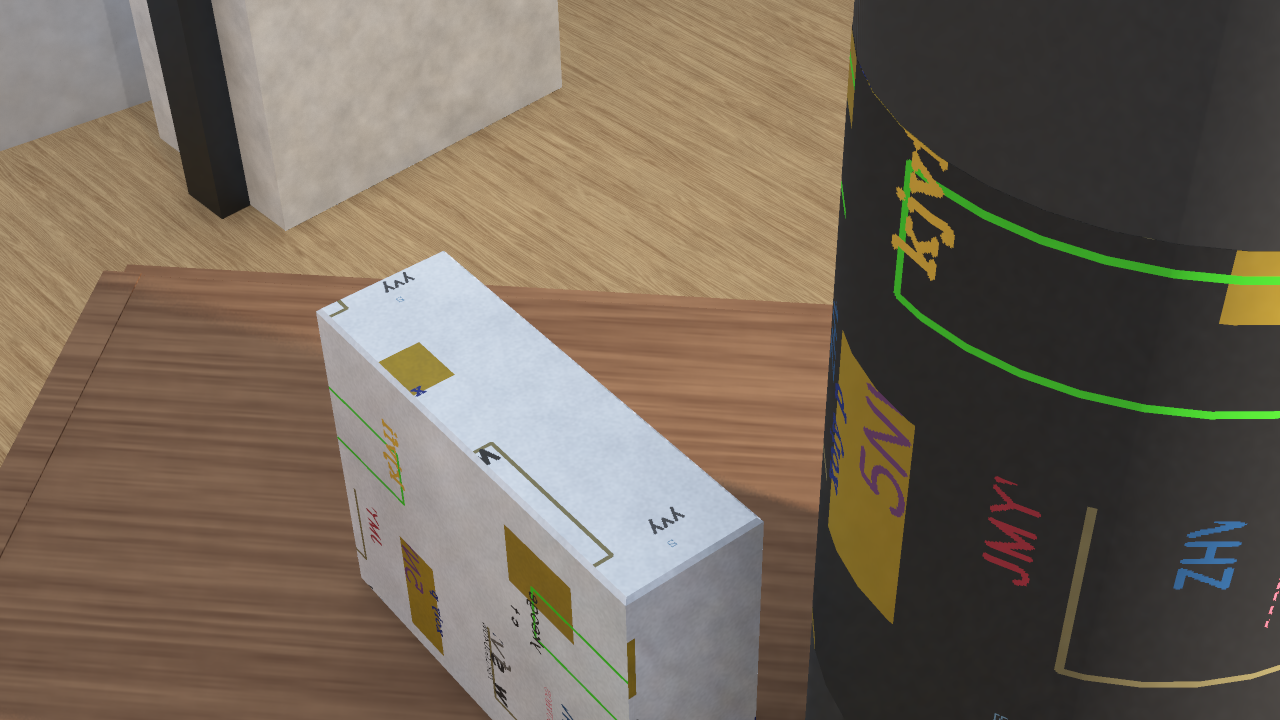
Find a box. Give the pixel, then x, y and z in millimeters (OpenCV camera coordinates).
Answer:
(534, 514), at (-17, 24, 291)

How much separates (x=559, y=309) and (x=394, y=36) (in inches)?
86.22

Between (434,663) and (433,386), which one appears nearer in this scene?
(433,386)

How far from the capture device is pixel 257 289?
44.8 centimetres

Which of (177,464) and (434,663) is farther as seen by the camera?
(177,464)

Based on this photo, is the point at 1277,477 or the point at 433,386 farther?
the point at 433,386

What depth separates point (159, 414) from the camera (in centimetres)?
41.6

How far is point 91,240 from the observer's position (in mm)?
2593

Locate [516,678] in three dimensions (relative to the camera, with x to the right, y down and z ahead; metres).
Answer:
(-0.022, 0.056, 0.329)

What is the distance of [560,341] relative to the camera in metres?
0.43

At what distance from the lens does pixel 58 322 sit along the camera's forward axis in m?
2.46

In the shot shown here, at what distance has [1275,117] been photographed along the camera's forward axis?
0.19 meters

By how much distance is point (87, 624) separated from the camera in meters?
0.37

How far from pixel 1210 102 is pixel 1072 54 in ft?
0.05

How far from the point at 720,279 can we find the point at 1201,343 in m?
2.29

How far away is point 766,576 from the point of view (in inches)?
14.81

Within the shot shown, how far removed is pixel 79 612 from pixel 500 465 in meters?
0.12

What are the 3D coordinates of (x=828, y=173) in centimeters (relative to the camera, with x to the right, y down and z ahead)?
(27.3, -27.0, 268.4)
